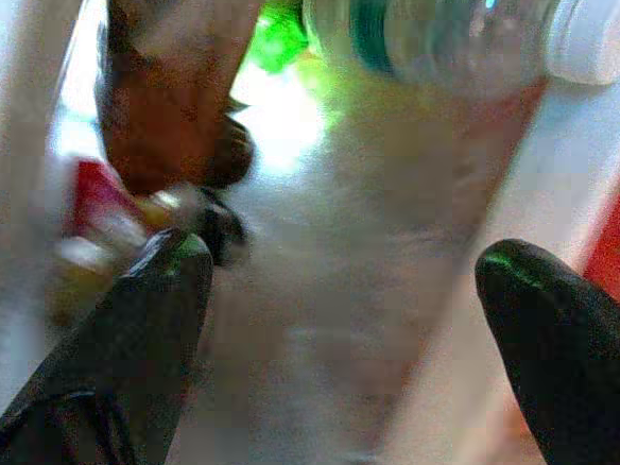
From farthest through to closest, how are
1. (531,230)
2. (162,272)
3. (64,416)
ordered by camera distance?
(531,230) → (162,272) → (64,416)

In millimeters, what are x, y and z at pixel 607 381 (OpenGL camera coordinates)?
(42, -21, -60)

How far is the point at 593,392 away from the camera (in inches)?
2.45

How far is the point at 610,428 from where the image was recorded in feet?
0.195

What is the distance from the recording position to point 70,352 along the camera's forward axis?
6.2cm

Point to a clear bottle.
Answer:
(445,34)

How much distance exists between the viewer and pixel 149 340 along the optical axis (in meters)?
0.066

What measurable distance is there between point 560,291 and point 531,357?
0.015m

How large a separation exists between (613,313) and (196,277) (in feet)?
0.245

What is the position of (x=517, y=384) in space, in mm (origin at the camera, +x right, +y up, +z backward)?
(42, -31, -86)

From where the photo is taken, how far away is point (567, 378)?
6.8cm

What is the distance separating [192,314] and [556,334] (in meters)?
0.067

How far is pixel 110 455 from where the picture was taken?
61 millimetres

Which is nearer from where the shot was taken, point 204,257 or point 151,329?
point 151,329

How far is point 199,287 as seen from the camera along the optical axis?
0.092 metres

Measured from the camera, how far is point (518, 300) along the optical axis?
0.083 m

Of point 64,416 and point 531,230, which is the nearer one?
point 64,416

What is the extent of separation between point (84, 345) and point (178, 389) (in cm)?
2.3
